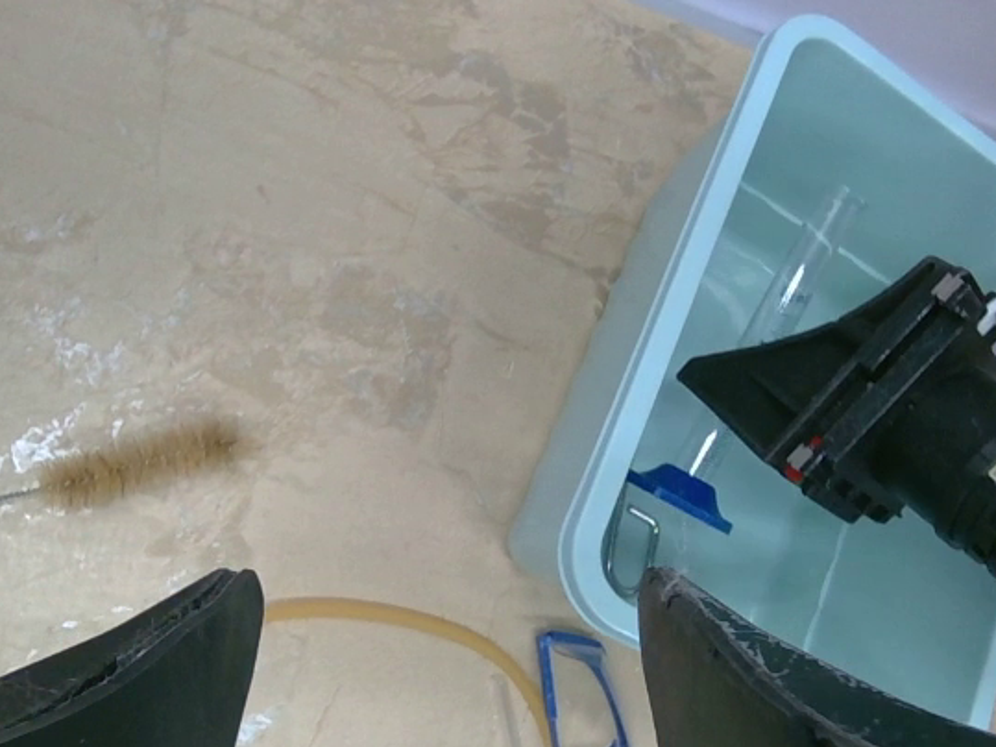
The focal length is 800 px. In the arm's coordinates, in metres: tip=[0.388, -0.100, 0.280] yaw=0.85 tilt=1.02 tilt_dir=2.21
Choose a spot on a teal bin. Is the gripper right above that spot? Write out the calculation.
Teal bin: pixel (860, 590)
Where the gripper would land: (298, 577)
Gap right in the image ≈ 0.287 m
Gap up in the image ≈ -0.004 m
Image right, in the arm's axes = (cos(yaw), sin(yaw)) = (cos(0.85), sin(0.85)) = (0.660, 0.751)
Image up, in the arm's axes = (-sin(yaw), cos(yaw)) = (-0.751, 0.660)
Move = gap right * image right + gap up * image up = 0.287 * (0.660, 0.751) + (-0.004) * (-0.751, 0.660) = (0.192, 0.213) m
Goal = tip + move = (0.388, -0.100) + (0.192, 0.213) = (0.580, 0.113) m
Length of the move = sqrt(0.192^2 + 0.213^2) = 0.287 m
Lined up (within 0.02 m)? 0.287 >= 0.02, so no
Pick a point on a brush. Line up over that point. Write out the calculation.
Brush: pixel (87, 479)
Where the gripper would land: (298, 577)
Gap right in the image ≈ -0.099 m
Gap up in the image ≈ 0.045 m
Image right, in the arm's axes = (cos(yaw), sin(yaw)) = (cos(0.85), sin(0.85)) = (0.660, 0.751)
Image up, in the arm's axes = (-sin(yaw), cos(yaw)) = (-0.751, 0.660)
Move = gap right * image right + gap up * image up = -0.099 * (0.660, 0.751) + 0.045 * (-0.751, 0.660) = (-0.099, -0.045) m
Goal = tip + move = (0.388, -0.100) + (-0.099, -0.045) = (0.289, -0.145) m
Length of the move = sqrt((-0.099)^2 + (-0.045)^2) = 0.109 m
Lined up before moving (within 0.02 m)? 0.109 >= 0.02, so no
